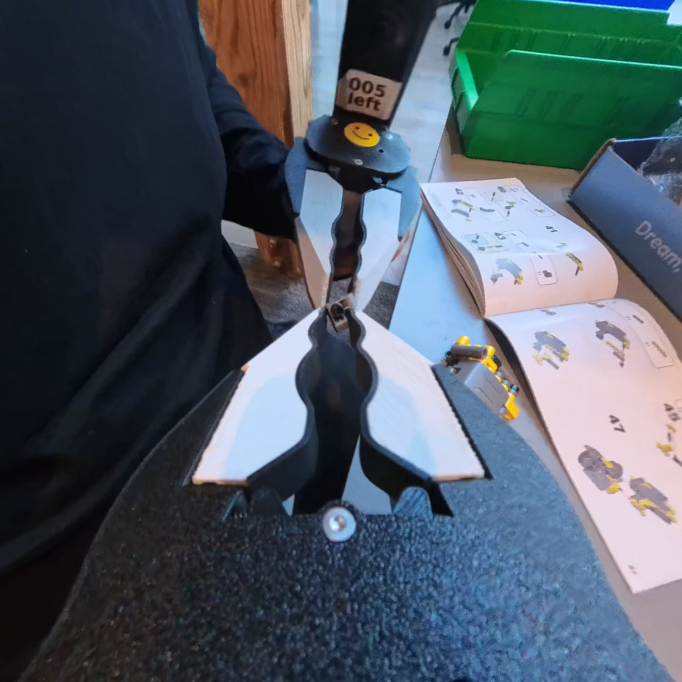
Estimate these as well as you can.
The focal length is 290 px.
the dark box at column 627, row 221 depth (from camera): 27.3 cm
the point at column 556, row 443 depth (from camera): 19.0 cm
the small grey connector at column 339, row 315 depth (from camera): 14.5 cm
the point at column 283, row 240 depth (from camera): 100.2 cm
